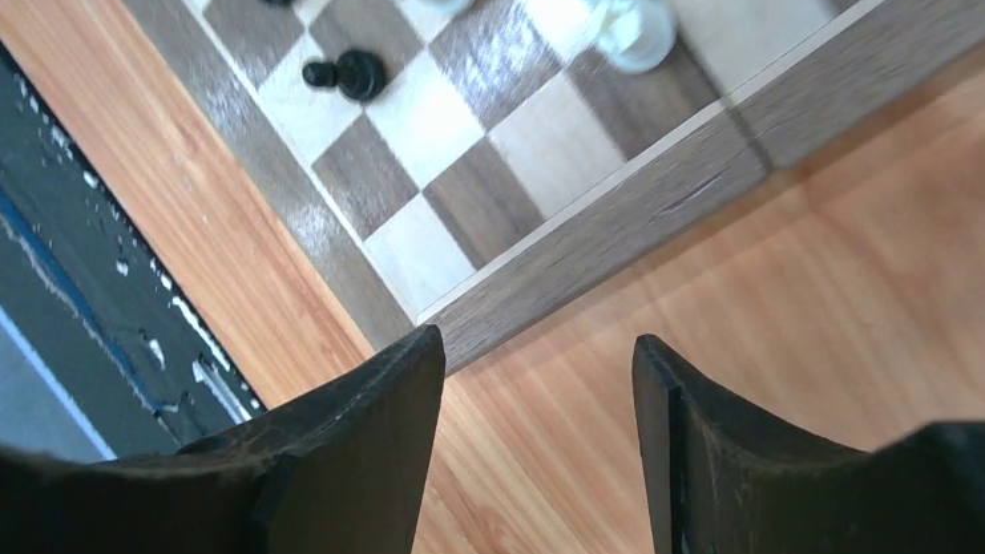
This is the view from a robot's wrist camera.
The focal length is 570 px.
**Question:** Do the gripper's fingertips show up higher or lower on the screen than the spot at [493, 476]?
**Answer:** higher

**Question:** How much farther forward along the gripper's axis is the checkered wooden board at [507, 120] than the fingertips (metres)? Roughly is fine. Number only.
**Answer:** 0.06

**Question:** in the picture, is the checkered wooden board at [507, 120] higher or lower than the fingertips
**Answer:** higher

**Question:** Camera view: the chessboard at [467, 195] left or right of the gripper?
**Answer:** left

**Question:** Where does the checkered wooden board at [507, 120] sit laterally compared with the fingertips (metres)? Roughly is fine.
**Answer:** 0.01 left

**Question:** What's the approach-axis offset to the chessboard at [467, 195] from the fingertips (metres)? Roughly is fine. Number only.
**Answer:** 0.05

